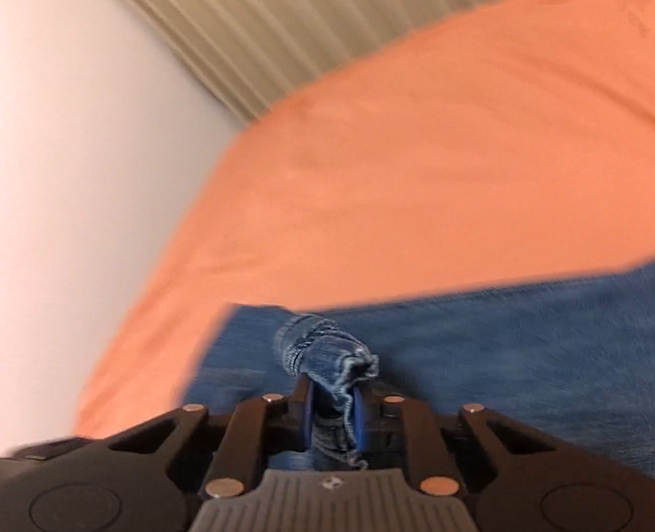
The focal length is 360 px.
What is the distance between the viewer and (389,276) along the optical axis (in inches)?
11.77

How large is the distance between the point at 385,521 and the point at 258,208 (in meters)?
0.534

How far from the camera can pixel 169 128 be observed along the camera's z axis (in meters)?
1.285

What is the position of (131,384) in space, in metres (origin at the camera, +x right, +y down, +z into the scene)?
(-0.290, 0.167, 0.463)

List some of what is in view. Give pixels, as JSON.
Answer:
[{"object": "white wall", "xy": [45, 161]}, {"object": "pants", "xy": [334, 357]}, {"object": "denim", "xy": [558, 357]}]

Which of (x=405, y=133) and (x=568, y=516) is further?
(x=405, y=133)

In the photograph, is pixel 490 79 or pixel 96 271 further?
pixel 96 271

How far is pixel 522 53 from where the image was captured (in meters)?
0.379

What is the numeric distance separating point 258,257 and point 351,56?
42.35 inches

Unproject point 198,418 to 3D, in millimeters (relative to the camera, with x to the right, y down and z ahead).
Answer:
(-32, 36, 80)

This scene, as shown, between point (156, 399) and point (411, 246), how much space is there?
35.8 centimetres

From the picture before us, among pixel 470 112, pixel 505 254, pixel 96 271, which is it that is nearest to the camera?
pixel 505 254

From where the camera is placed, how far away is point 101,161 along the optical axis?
3.439 feet

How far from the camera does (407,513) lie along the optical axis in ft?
0.154

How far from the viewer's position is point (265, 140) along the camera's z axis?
0.773 meters

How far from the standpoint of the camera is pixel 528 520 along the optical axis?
1.63 inches

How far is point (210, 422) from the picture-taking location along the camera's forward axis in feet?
0.273

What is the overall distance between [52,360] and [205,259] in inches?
27.60
